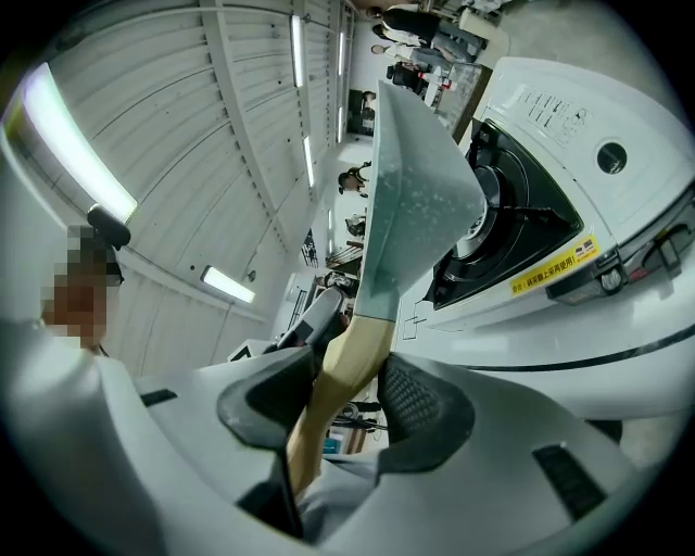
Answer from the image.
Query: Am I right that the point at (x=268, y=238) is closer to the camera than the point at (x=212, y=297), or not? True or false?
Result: false
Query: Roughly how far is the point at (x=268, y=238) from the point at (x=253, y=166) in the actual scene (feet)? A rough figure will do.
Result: The vector from the point at (x=268, y=238) to the point at (x=253, y=166) has a length of 5 feet.
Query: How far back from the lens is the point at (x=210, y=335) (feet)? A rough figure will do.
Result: The camera depth at the point at (x=210, y=335) is 7 feet.
